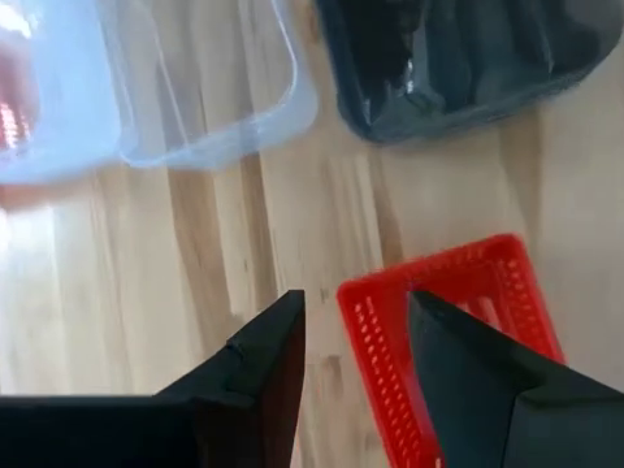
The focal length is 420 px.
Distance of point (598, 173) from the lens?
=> 0.279 m
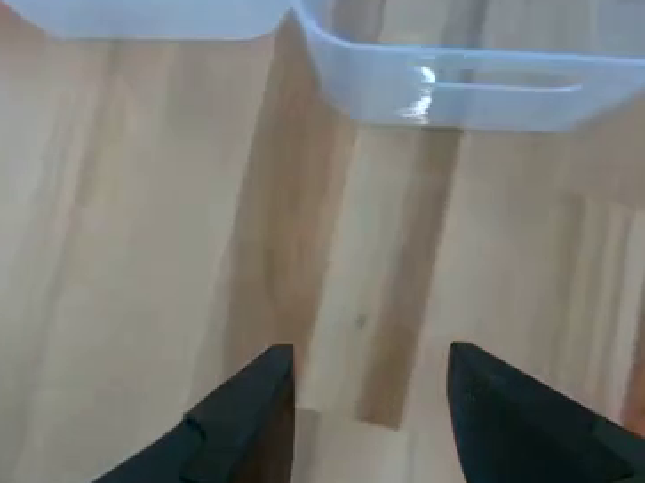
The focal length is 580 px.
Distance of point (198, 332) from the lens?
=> 0.240 m
